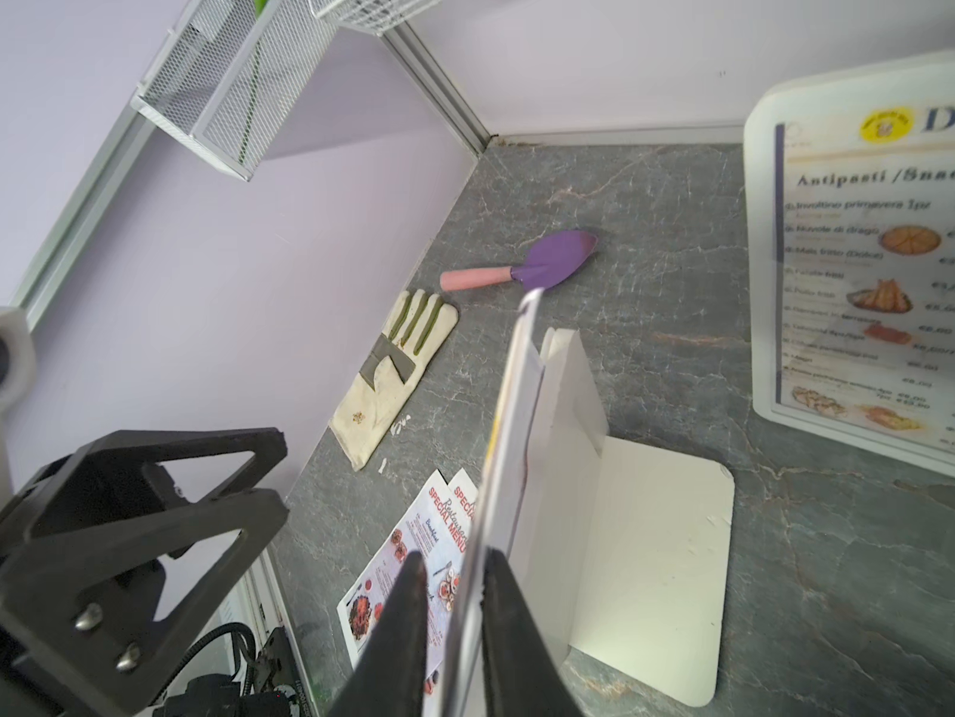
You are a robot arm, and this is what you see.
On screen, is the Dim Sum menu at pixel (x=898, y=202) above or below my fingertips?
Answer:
Above
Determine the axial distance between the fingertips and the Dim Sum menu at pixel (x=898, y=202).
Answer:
101 millimeters
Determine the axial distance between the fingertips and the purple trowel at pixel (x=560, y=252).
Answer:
403 millimeters
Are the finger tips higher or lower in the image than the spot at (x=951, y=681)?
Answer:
Higher
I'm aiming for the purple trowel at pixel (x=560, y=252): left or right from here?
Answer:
Right
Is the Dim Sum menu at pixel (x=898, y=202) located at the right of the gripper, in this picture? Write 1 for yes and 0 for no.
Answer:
1
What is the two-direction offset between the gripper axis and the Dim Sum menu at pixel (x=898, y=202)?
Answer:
172 millimeters right; 66 millimeters up
